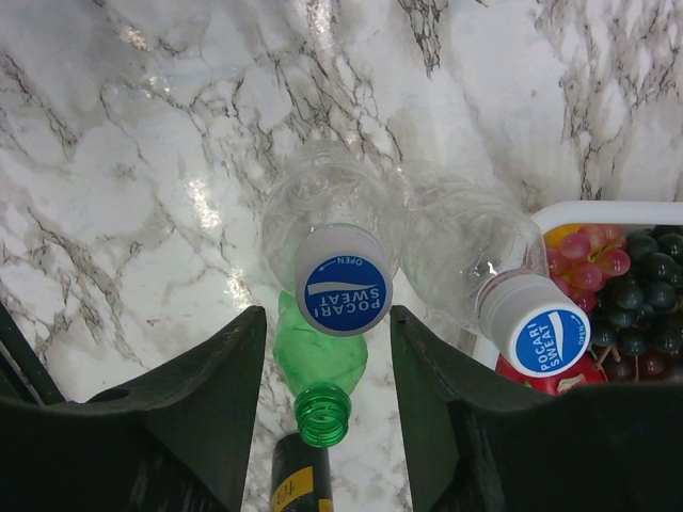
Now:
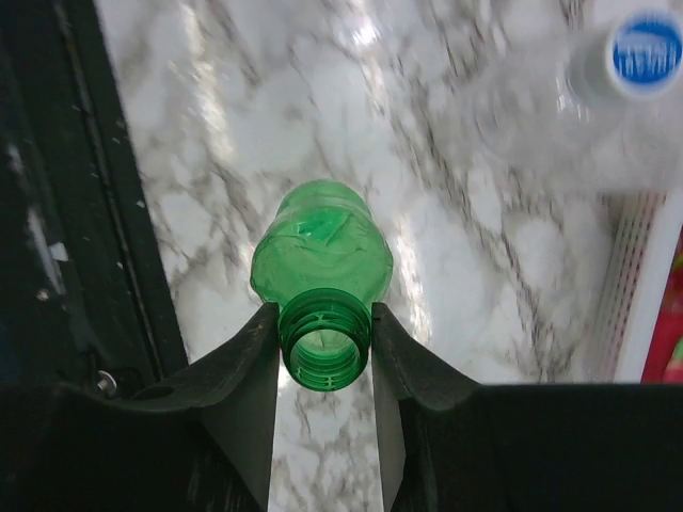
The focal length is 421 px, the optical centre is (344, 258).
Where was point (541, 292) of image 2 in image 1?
hidden
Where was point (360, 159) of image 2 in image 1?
[208, 215]
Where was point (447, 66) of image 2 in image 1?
[290, 108]
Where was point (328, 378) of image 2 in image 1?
moved
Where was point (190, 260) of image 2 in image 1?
[50, 327]
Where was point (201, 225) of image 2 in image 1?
[51, 293]
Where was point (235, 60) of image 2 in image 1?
[40, 117]
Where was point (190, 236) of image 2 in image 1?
[43, 304]
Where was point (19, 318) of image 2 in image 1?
out of view
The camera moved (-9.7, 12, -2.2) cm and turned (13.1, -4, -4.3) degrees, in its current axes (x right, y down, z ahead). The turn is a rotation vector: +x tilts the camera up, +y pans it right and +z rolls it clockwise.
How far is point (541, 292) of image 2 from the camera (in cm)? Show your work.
In image 1: hidden, so can't triangulate
Depth ≈ 37.8 cm
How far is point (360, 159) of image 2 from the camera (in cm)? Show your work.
In image 1: (208, 215)
Lens distortion: small
With the camera's turn undone = (208, 215) rotated by (-13.1, 4, 4.3) degrees = (240, 303)
Parallax in y = 303 - 159 = 144 px
Pixels from centre = 303 - 258 = 45 px
Depth = (focal length × move down - pixels from centre × move ahead) / parallax = (421 × 12 - 45 × (-2.2)) / 144 = (5052 - (-99)) / 144 = 5151 / 144 = 35.8 cm
